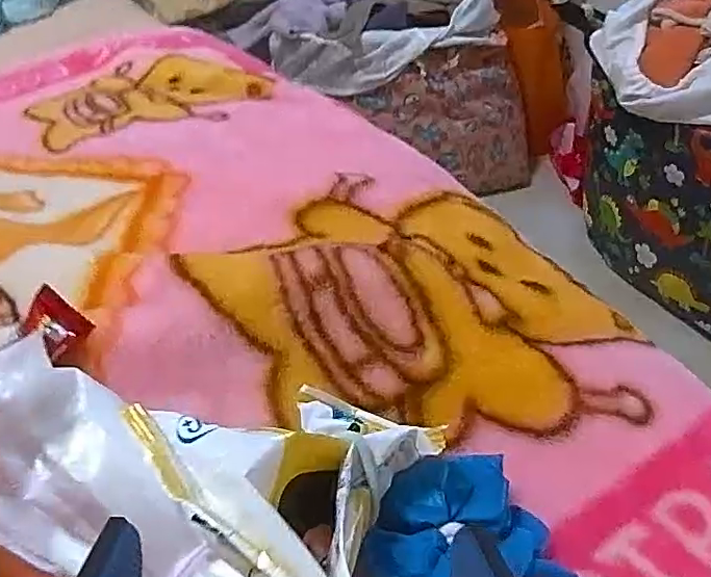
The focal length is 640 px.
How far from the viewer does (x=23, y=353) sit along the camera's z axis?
14.8 centimetres

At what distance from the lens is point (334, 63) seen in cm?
117.3

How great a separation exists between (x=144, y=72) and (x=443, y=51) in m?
0.765

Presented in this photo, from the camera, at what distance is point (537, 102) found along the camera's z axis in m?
1.450

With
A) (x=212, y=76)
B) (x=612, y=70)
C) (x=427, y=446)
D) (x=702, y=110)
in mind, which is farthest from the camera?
(x=612, y=70)

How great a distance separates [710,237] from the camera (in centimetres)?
93.9

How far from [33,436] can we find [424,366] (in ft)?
0.529

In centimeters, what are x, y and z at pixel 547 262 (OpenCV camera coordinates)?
(10.6, -1.6, 34.6)

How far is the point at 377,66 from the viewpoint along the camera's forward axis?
116.5 cm

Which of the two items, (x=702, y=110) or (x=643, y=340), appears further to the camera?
(x=702, y=110)

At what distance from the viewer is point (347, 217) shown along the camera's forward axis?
1.129 ft

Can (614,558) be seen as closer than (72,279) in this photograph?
Yes

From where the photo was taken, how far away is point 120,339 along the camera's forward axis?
260 mm

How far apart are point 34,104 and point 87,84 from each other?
0.190ft

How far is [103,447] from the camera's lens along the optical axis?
0.152 metres

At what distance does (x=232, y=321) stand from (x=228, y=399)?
0.118ft

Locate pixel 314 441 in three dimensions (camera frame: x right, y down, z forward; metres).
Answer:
(-0.010, 0.038, 0.156)

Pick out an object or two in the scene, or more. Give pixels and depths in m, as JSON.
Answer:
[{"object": "yellow-white packet", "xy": [260, 525], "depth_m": 0.121}, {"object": "white plastic bag", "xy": [52, 442], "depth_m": 0.149}, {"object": "bed", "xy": [162, 186], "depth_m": 0.388}]
